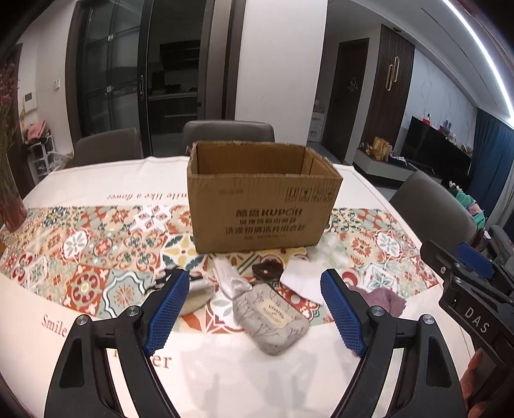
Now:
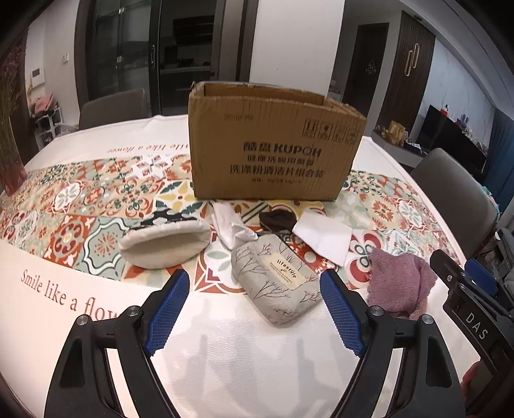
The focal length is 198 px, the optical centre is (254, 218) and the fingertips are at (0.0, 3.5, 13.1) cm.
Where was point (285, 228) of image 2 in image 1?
[274, 277]
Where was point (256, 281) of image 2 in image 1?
[253, 325]
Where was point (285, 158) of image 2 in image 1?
[272, 219]
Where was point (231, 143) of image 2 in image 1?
[225, 211]
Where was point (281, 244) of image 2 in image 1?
[271, 291]
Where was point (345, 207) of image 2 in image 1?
[326, 249]
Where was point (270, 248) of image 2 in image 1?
[262, 295]
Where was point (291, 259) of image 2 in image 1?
[279, 303]
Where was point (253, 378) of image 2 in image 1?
[254, 399]
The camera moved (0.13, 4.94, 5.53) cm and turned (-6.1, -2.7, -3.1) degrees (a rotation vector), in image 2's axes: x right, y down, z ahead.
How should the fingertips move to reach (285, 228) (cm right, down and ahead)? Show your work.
Same point in image 1: (274, 277)
Lens distortion: too large to triangulate
Depth ≈ 24.6 cm
Right of the camera = (x - centre x) · depth / focal length = (285 - 254) · 24.6 / 198 = 3.9 cm
Down from the camera = (y - centre y) · depth / focal length = (228 - 218) · 24.6 / 198 = 1.2 cm
From the fingertips = (right, down, depth) - fingertips = (3.9, 1.2, 24.6) - (0.0, 3.5, 13.1) = (3.9, -2.3, 11.5) cm
Between the fingers? no
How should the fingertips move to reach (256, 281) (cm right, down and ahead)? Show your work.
Same point in image 1: (253, 325)
Lens distortion: too large to triangulate
Depth ≈ 17.4 cm
Right of the camera ≈ 0.1 cm
Down from the camera ≈ 5.7 cm
From the fingertips = (right, down, depth) - fingertips = (0.1, 5.7, 17.4) - (0.0, 3.5, 13.1) = (0.1, 2.2, 4.3) cm
Between the fingers? no
